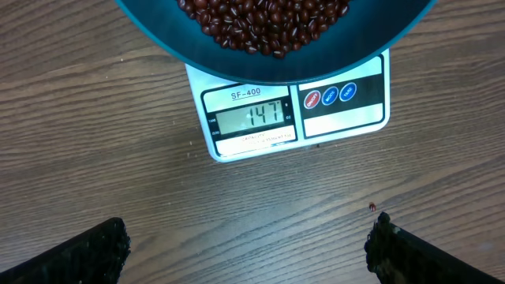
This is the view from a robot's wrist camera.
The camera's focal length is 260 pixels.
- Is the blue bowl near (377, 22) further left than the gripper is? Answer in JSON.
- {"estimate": false}
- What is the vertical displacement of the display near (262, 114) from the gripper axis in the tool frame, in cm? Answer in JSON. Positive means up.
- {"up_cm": 0.2}
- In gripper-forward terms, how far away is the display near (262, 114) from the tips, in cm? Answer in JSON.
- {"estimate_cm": 12.3}
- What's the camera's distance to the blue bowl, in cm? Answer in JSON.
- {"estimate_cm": 13.7}
